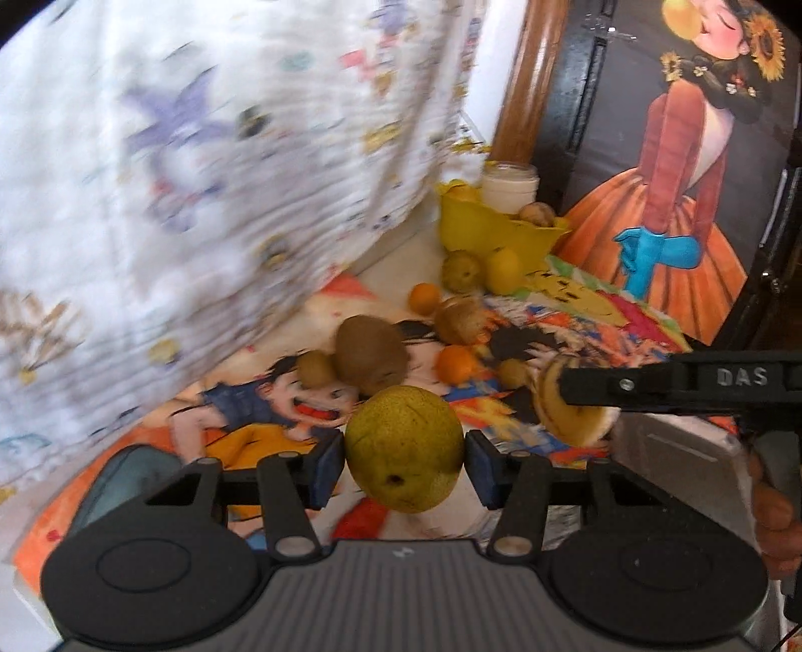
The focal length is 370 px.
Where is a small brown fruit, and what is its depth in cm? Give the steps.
Position in the image: (316, 369)
Opposite edges: (296, 375), (333, 364)
Apparent size = sqrt((333 - 296)**2 + (375 - 364)**2) = 39 px
True size ~ 2.7 cm
Depth = focal length * true size / apparent size = 370 * 2.7 / 39 = 25.6 cm
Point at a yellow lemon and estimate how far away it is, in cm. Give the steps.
Position in the image: (504, 271)
Opposite edges: (501, 247), (506, 295)
Apparent size = sqrt((506 - 501)**2 + (295 - 247)**2) = 48 px
True size ~ 5.9 cm
Depth = focal length * true size / apparent size = 370 * 5.9 / 48 = 45.5 cm
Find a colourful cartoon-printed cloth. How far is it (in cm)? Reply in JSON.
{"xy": [241, 401], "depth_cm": 22.1}
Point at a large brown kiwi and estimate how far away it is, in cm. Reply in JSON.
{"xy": [370, 354], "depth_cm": 23.7}
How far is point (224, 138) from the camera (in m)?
0.120
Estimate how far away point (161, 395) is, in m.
0.149
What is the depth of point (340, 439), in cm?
12.5
